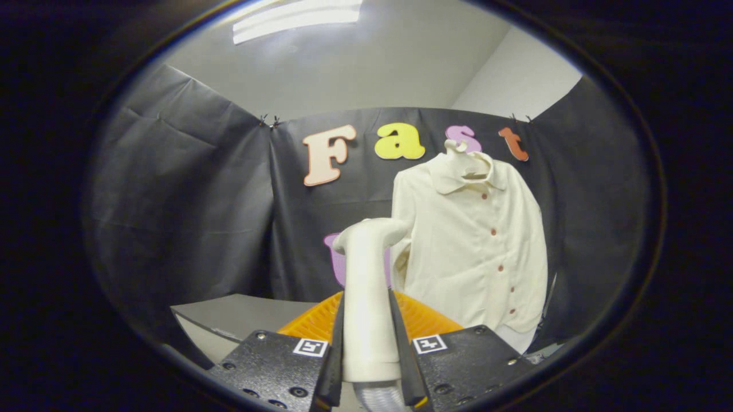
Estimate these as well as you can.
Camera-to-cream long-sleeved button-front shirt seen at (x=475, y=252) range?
It's about 35 centimeters away.

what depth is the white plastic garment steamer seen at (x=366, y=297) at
It's 11 centimeters away.

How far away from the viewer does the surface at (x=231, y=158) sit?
I'd say 58 centimeters.

